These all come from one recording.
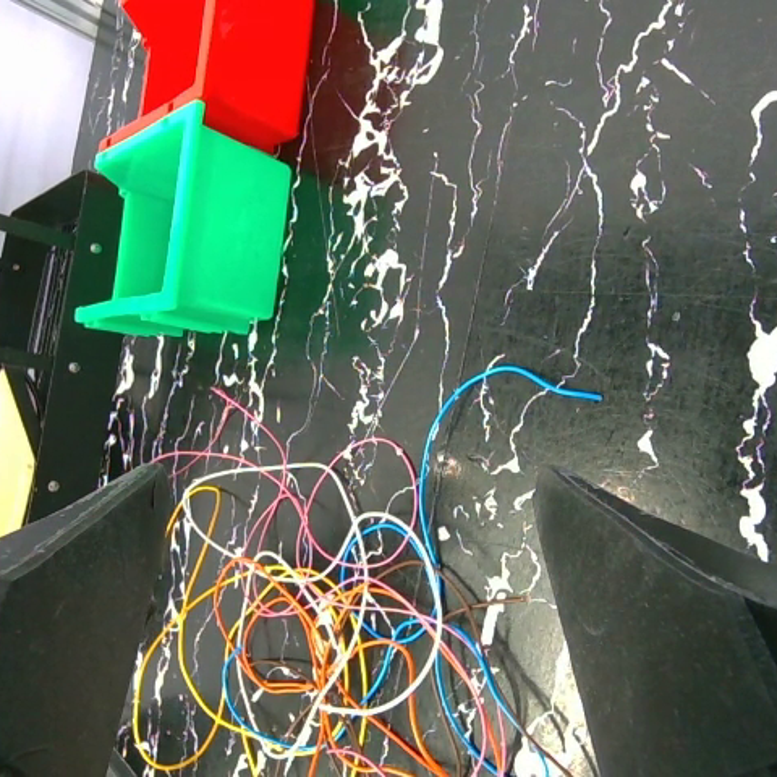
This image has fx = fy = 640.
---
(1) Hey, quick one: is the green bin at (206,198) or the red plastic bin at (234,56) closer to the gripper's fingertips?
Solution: the green bin
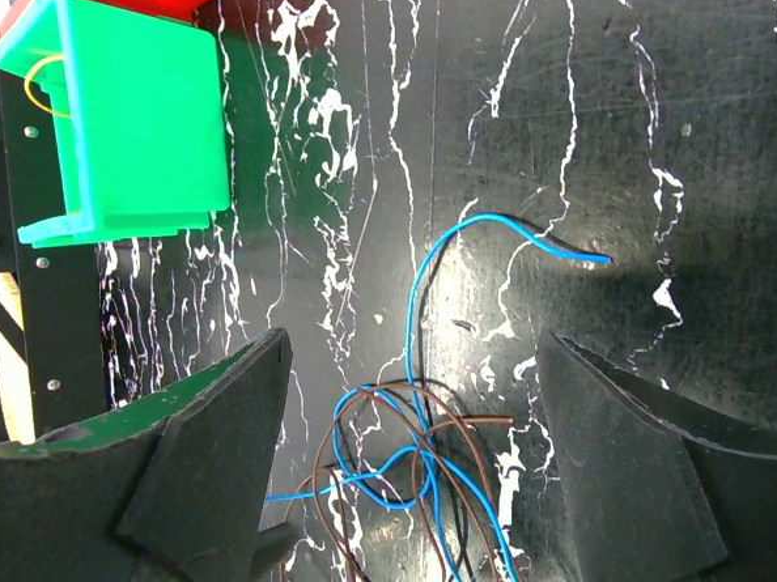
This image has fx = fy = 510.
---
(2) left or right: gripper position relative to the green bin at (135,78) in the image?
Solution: right
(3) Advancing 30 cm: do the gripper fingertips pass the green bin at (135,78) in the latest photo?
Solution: yep
